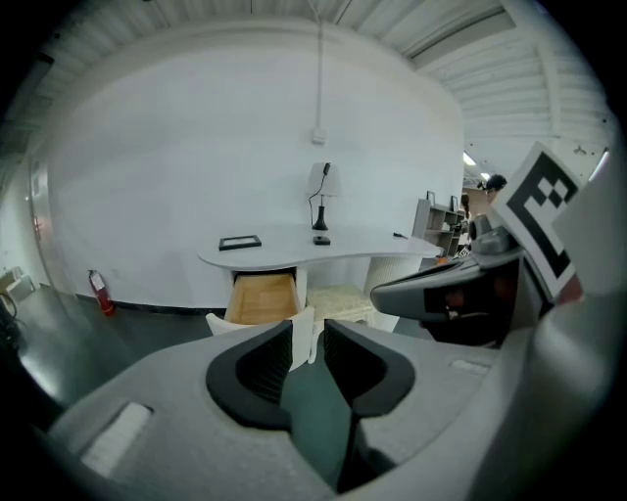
> Need the closer of the surface at (348,194) and the drawer at (264,296) to the camera. Tell me briefly.
Looks like the drawer at (264,296).
> Depth reading at the surface at (263,320)? Roughly is fine. Tell me briefly.
Its depth is about 50cm.
> Along the viewing direction, how far away is the surface at (271,226)? Roughly is fine. Tell me briefly.
That's 87cm.
> Please identify which of the surface at (377,250) and the surface at (179,265) is nearest the camera. Tell me briefly.
I'd say the surface at (377,250).
